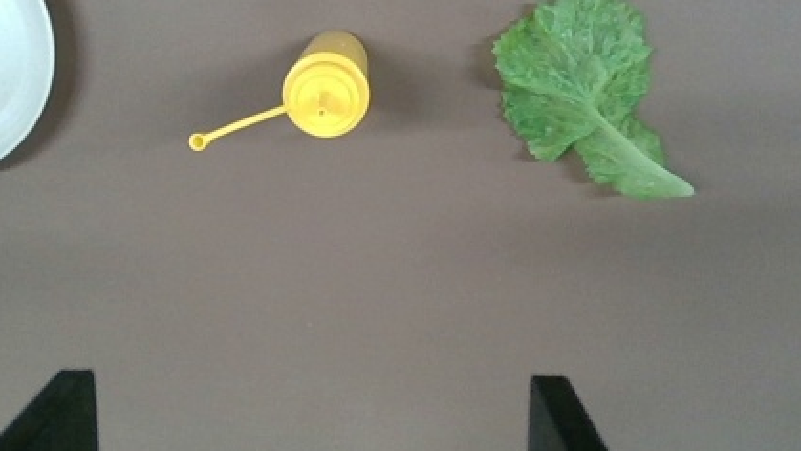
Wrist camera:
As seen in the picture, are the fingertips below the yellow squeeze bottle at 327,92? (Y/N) Y.
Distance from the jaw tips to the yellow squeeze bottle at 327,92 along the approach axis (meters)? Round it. 0.24 m from the fingertips.
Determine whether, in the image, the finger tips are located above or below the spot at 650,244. The finger tips appear below the spot at 650,244 in the image.
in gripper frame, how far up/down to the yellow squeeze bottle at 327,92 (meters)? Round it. Shift 0.05 m up.
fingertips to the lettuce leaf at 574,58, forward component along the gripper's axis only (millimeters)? 369 mm from the fingertips.
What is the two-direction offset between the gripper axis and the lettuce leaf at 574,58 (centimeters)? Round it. Shift 16 cm to the right and 6 cm up.
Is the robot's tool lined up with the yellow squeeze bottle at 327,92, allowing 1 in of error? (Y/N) N.
